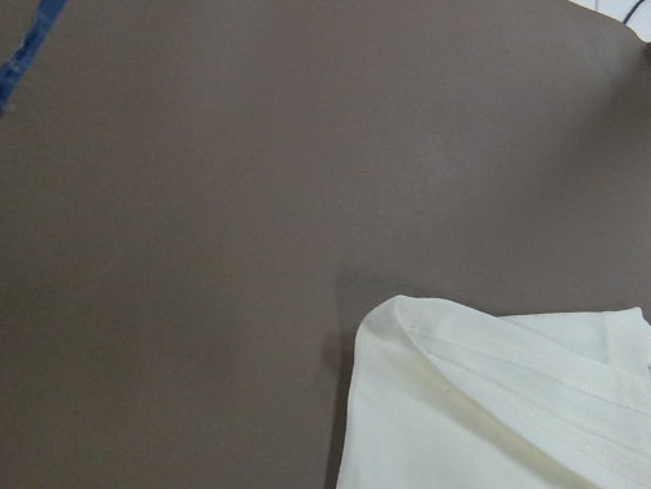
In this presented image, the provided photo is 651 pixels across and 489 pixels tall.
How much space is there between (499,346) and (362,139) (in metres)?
0.13

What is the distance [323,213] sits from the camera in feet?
0.99

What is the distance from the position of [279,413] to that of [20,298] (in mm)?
114

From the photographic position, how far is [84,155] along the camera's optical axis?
27.0 centimetres

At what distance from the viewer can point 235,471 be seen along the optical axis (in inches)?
9.54

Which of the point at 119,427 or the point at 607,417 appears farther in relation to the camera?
the point at 607,417

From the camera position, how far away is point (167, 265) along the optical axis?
264mm

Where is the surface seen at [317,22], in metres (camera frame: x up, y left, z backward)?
(0.127, 0.005, -0.347)

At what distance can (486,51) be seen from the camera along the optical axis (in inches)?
15.34

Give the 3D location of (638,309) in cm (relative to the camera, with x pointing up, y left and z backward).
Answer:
(-3.9, -18.6, -35.4)

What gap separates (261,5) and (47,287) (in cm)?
19.1

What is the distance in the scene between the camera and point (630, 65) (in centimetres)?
44.0

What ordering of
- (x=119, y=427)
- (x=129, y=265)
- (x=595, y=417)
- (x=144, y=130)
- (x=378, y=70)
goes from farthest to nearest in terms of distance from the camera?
1. (x=378, y=70)
2. (x=595, y=417)
3. (x=144, y=130)
4. (x=129, y=265)
5. (x=119, y=427)

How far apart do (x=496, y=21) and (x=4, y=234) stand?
325mm

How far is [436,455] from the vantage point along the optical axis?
0.27 m

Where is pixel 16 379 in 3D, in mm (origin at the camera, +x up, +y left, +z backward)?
(-51, 116, -227)

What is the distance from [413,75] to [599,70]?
6.25 inches

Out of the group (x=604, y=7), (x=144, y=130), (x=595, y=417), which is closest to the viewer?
(x=144, y=130)

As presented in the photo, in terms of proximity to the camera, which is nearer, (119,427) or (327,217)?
(119,427)

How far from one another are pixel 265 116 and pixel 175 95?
4.5 centimetres

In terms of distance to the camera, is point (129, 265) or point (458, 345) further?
point (458, 345)

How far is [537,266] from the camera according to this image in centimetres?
33.9

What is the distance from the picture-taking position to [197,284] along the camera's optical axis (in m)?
0.27
